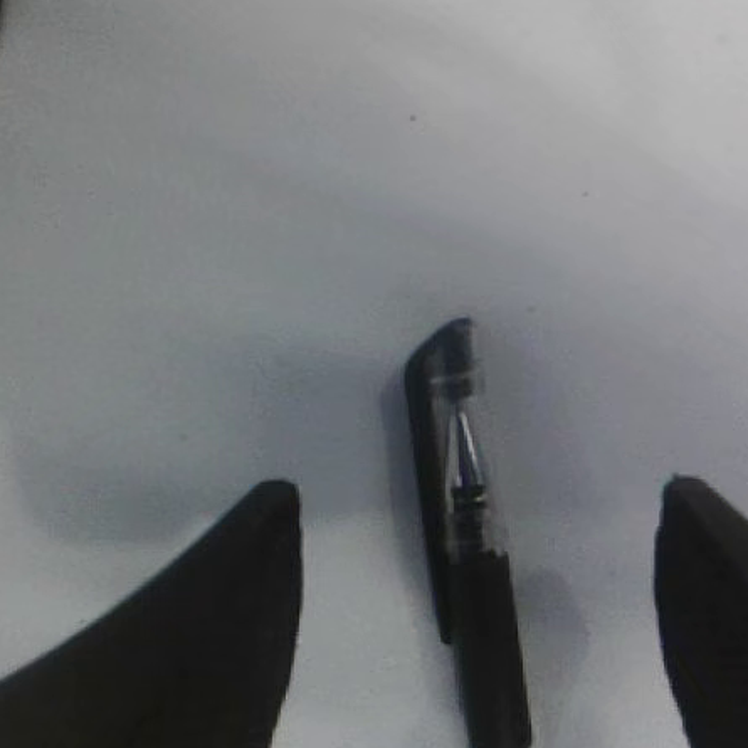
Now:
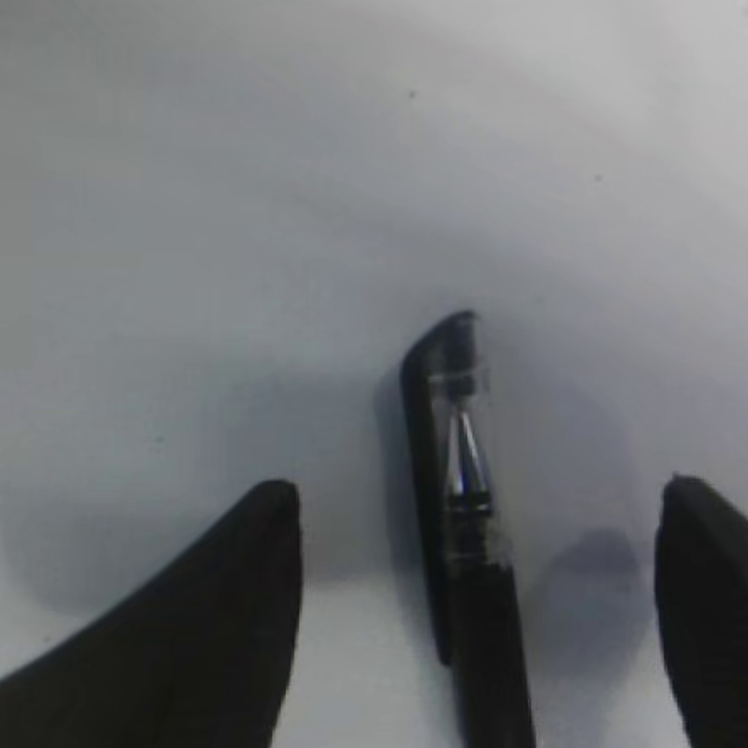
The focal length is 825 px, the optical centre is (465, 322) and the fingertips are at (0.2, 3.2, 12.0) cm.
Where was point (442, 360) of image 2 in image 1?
[442, 364]
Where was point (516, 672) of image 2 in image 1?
[512, 654]
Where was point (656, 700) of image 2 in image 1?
[638, 680]
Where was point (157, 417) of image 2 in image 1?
[176, 402]
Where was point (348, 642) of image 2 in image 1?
[352, 612]
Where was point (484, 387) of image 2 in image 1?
[481, 389]
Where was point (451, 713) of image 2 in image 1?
[451, 689]
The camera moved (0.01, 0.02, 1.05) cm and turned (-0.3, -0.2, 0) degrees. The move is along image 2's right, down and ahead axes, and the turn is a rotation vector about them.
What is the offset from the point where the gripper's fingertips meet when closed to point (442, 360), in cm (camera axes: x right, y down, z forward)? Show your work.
In image 1: (442, 364)
Lens distortion: small
With the camera's turn undone = (442, 364) rotated by (0.3, 0.2, 0) degrees = (445, 360)
Parallax in x = 445 - 442 = 3 px, too small to triangulate
Depth ~ 12.1 cm
Right of the camera = (x - centre x) * depth / focal length = (442 - 465) * 12.1 / 825 = -0.3 cm
Down from the camera = (y - centre y) * depth / focal length = (360 - 322) * 12.1 / 825 = 0.6 cm
From the fingertips = (right, down, depth) - fingertips = (-0.3, 0.6, 12.1) - (0.2, 3.2, 12.0) = (-0.5, -2.6, 0.1) cm
Is that point where the fingertips would close? no
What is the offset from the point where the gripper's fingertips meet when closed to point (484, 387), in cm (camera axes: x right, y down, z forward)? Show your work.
In image 1: (481, 389)
Lens distortion: small
With the camera's turn undone = (481, 389) rotated by (0.3, 0.2, 0) degrees = (484, 385)
Parallax in y = 385 - 387 = -2 px, too small to triangulate
Depth ~ 12.5 cm
Right of the camera = (x - centre x) * depth / focal length = (484 - 465) * 12.5 / 825 = 0.3 cm
Down from the camera = (y - centre y) * depth / focal length = (387 - 322) * 12.5 / 825 = 1.0 cm
From the fingertips = (right, down, depth) - fingertips = (0.3, 1.0, 12.5) - (0.2, 3.2, 12.0) = (0.1, -2.2, 0.5) cm
Is that point where the fingertips would close? no
